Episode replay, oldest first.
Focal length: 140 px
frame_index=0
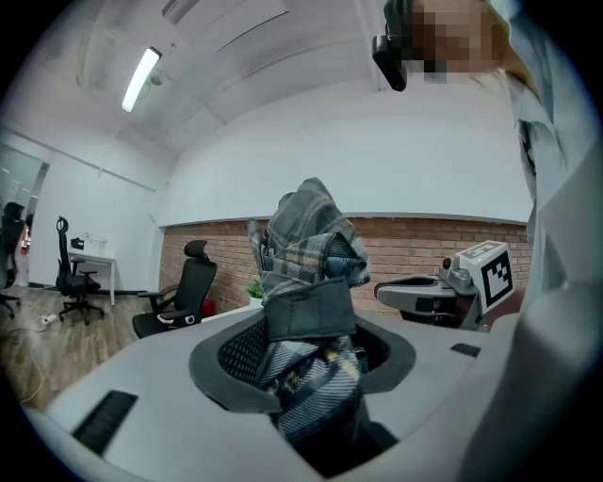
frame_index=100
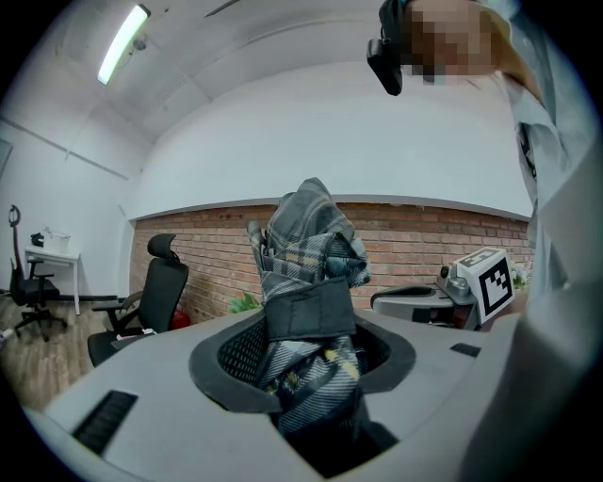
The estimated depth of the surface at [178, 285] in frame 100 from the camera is 2.4 feet.
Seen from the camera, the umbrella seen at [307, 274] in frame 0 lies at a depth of 0.3 feet.
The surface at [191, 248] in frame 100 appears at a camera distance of 3.6 feet.
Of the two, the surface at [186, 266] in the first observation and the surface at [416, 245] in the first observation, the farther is the surface at [186, 266] in the first observation.
